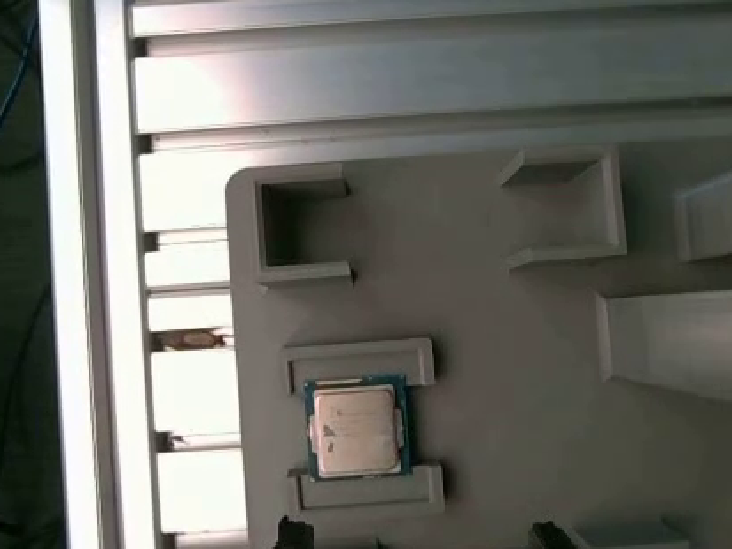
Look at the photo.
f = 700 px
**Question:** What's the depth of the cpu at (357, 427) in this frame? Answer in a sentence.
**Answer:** From where the picture was taken, the cpu at (357, 427) is about 25.6 centimetres away.

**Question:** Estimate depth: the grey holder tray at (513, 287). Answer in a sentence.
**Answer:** Along the camera's viewing axis, the grey holder tray at (513, 287) is 27.1 centimetres out.

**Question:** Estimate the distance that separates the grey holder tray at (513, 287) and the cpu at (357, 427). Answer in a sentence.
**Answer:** In the real scene, the grey holder tray at (513, 287) and the cpu at (357, 427) are separated by 8.0 centimetres, point to point.

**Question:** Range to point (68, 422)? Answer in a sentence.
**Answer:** The distance between the camera and point (68, 422) comes out to 27.5 centimetres.

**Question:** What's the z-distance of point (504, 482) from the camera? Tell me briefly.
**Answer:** The distance from the camera to point (504, 482) is 26.8 centimetres.

